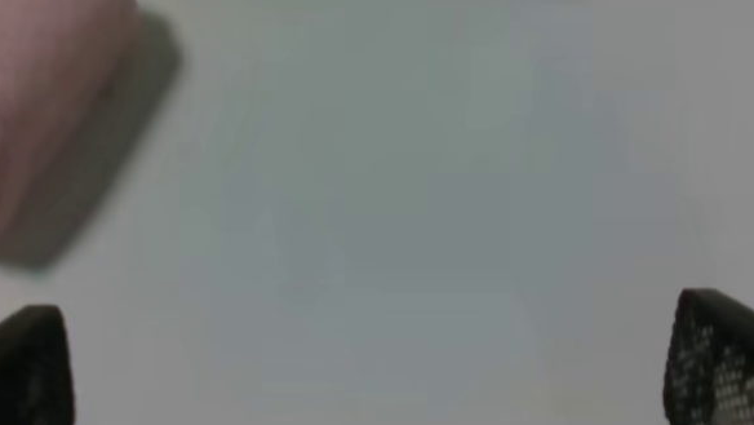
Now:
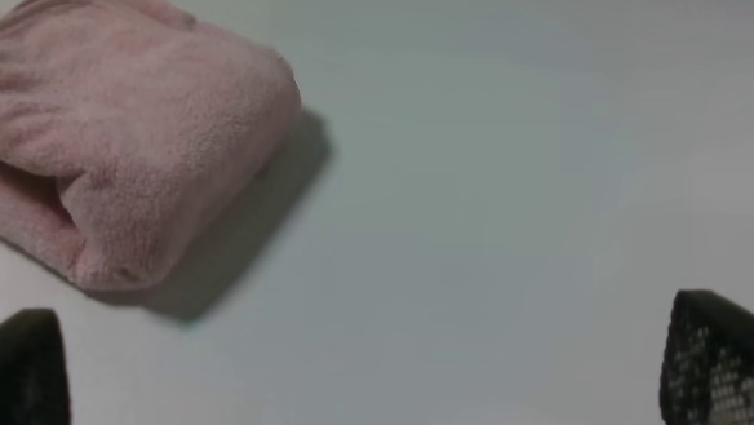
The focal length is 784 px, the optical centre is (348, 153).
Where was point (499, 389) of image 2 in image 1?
[378, 289]
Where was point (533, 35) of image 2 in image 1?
out of view
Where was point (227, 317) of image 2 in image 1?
[84, 256]
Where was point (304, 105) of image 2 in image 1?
[142, 8]
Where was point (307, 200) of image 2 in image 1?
[161, 117]
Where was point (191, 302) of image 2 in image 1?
[42, 247]
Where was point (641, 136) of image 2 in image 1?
[507, 3]
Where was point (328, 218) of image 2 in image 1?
[186, 134]
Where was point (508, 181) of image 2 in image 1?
[374, 69]
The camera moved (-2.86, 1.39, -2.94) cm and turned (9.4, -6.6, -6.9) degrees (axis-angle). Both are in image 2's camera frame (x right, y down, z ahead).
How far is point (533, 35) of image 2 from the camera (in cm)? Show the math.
Same point in image 1: out of view, so can't triangulate
Estimated depth ≈ 58.1 cm
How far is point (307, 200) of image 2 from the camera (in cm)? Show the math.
Same point in image 1: (161, 117)
Lens distortion: small
Without the rotation = (161, 117) rotated by (-9.4, 6.6, 6.9) degrees = (252, 229)
Disparity in x = 252 − 307 = -55 px
Pixels from centre = 252 − 348 = -96 px
Depth = (focal length × move right − pixels from centre × move ahead) ÷ disparity = (784 × (-2.86) − (-96) × (-2.94)) ÷ (-55) = (-2242.24 − 282.24) ÷ (-55) = -2524.48 ÷ (-55) = 45.9 cm
